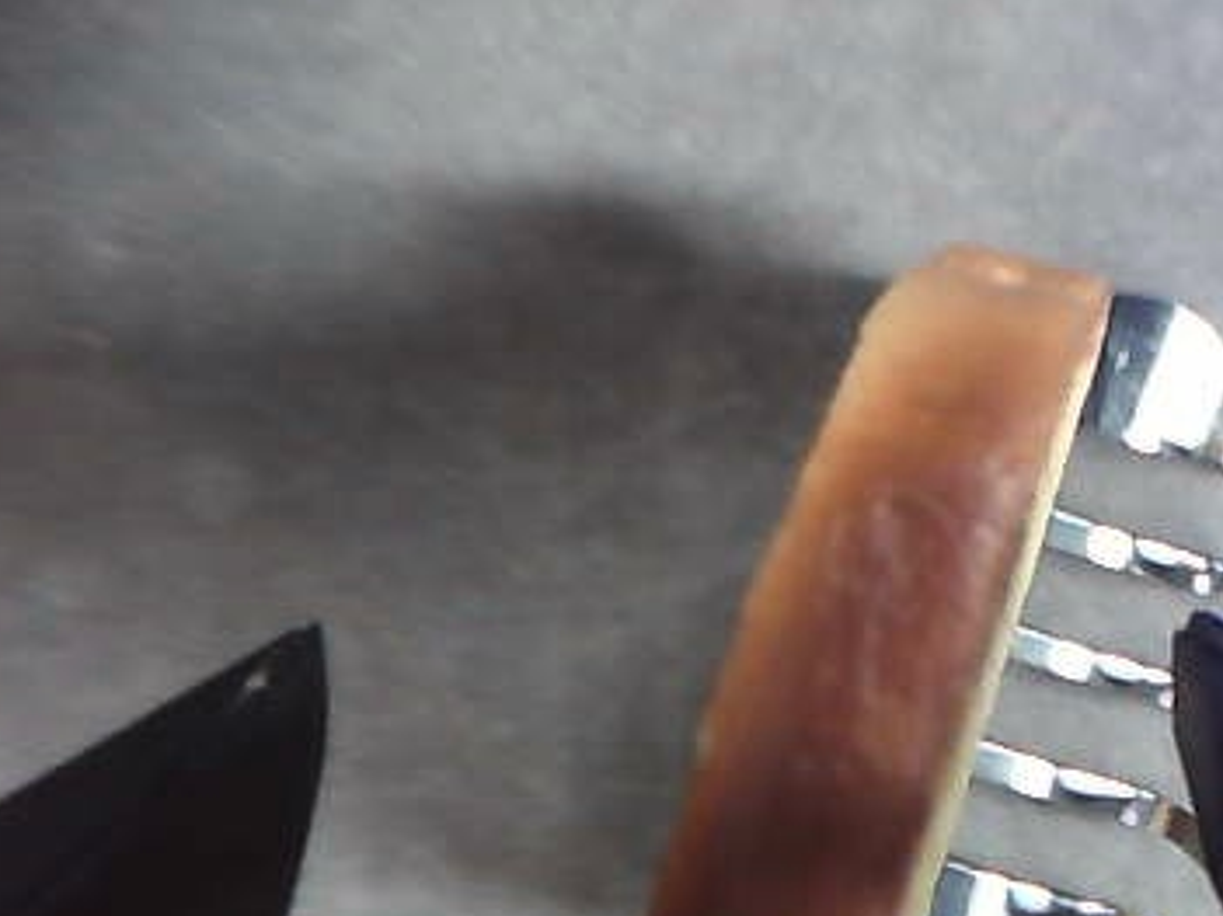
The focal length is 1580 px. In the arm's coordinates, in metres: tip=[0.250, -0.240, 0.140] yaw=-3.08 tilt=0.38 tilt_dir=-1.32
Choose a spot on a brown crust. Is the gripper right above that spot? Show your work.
Brown crust: pixel (831, 736)
Going straight down, the gripper lands at: (776, 692)
Gap right in the image ≈ 0.005 m
Gap up in the image ≈ -0.003 m
Image right, in the arm's axes = (cos(yaw), sin(yaw)) = (cos(-3.08), sin(-3.08)) = (-0.998, -0.062)
Image up, in the arm's axes = (-sin(yaw), cos(yaw)) = (0.062, -0.998)
Move = gap right × image right + gap up × image up = 0.005 × (-0.998, -0.062) + (-0.003) × (0.062, -0.998) = (-0.005, 0.003) m
New position = tip + move = (0.250, -0.240) + (-0.005, 0.003) = (0.245, -0.237) m
Distance to move = √((-0.005)² + 0.003²) = 0.006 m
Lined up (within 0.02 m)? 0.006 < 0.02, so yes
